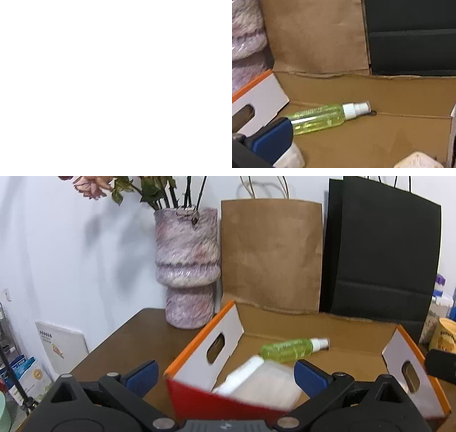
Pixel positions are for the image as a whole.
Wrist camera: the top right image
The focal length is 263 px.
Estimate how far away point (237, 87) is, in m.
0.470
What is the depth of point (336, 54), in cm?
44.9
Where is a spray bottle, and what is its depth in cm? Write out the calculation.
Position in the image: (325, 117)
Edges: (327, 105), (332, 127)
Size in the image = √((332 - 327)² + (127 - 105)²) = 23 px
True size ≈ 3.4 cm
Distance = focal length × true size / size in the image = 263 × 3.4 / 23 = 38.9 cm
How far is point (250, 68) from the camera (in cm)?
47.4
